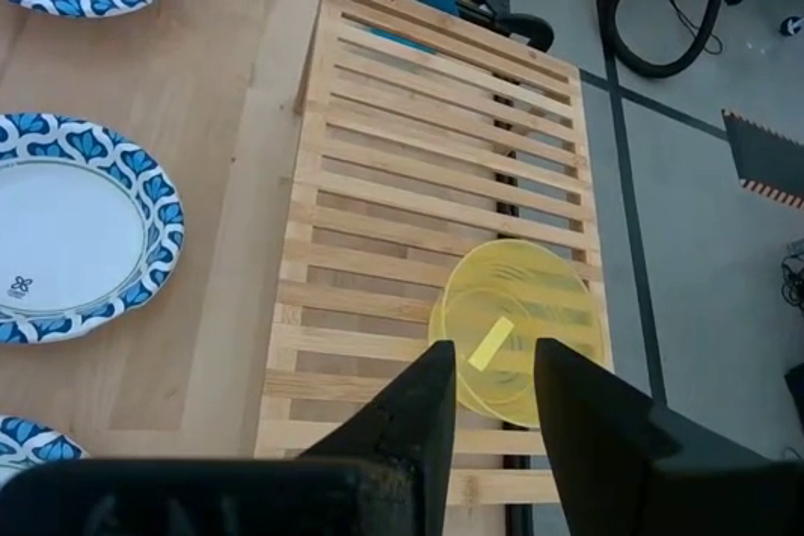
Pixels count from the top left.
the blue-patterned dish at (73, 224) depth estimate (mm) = 396
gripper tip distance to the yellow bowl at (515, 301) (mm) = 241
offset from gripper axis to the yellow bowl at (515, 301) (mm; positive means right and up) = (39, -83)
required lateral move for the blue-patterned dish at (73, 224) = left
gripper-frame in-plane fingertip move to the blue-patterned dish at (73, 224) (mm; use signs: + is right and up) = (-315, -44)
